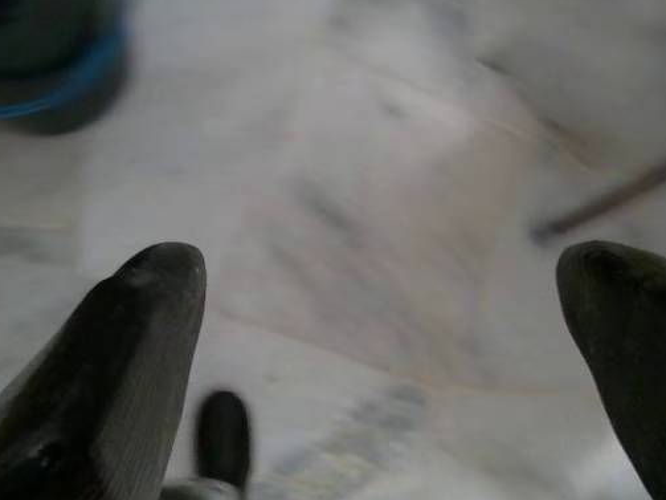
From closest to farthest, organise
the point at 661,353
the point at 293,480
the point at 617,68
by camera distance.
the point at 661,353 < the point at 293,480 < the point at 617,68

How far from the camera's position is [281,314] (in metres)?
0.671

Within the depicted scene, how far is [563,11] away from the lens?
32.31 inches

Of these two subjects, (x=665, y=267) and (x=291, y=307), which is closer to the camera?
(x=665, y=267)

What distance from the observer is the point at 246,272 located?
672 millimetres

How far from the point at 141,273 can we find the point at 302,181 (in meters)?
0.632

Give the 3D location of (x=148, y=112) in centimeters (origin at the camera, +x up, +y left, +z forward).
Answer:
(19.3, 25.9, 73.0)

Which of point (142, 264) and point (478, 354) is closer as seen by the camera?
point (142, 264)

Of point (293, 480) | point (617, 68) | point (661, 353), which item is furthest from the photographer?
point (617, 68)

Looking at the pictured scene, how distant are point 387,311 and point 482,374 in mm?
147

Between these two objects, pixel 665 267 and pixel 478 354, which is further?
pixel 478 354

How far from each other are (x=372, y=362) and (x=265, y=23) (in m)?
0.500

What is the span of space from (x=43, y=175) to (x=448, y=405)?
0.628 m

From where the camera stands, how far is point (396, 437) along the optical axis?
679 mm

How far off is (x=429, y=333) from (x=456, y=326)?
3.7 centimetres

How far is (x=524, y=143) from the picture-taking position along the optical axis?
80.4 centimetres

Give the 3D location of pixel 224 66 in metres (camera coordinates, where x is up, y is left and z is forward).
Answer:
(0.260, 0.156, 0.745)

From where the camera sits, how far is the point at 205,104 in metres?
0.730

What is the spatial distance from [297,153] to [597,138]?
46.5cm

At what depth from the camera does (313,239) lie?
689 mm

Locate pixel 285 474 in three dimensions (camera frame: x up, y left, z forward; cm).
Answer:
(-26.9, 5.9, 65.5)

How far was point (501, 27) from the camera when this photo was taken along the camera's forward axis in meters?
0.806

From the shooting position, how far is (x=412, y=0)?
0.789m
